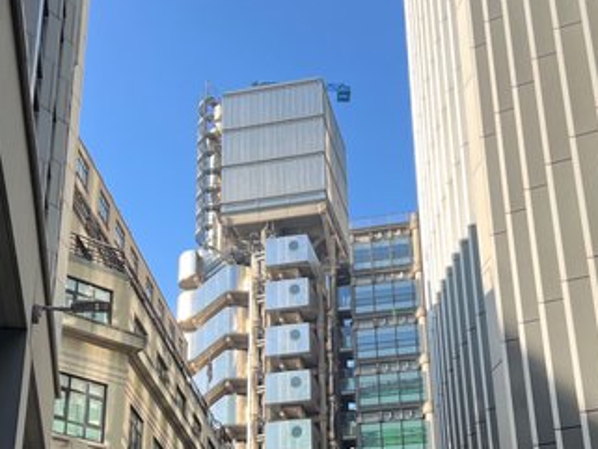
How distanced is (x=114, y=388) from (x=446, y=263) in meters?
16.3

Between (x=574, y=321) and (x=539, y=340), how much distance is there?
1.23 m

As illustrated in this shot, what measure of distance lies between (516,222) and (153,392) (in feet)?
49.8

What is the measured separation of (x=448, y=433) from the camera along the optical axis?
145 ft

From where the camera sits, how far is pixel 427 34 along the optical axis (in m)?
47.3

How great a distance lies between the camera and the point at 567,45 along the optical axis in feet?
83.0

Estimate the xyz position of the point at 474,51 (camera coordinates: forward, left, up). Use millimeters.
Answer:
(28379, -4763, 4663)

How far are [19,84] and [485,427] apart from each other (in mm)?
25606

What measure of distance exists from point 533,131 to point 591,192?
2.97m

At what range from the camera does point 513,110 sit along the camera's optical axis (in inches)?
1049

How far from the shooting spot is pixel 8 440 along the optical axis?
10.9 metres

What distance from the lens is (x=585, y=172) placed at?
23.6 metres

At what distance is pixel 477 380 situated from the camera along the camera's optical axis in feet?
112

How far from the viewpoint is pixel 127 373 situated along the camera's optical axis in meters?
31.8

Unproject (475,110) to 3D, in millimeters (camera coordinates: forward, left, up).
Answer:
(27944, -4765, 3017)

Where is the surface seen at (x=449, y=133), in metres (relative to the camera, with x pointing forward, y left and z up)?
(39.47, -5.75, 3.42)

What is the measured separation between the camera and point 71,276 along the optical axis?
32.6 metres
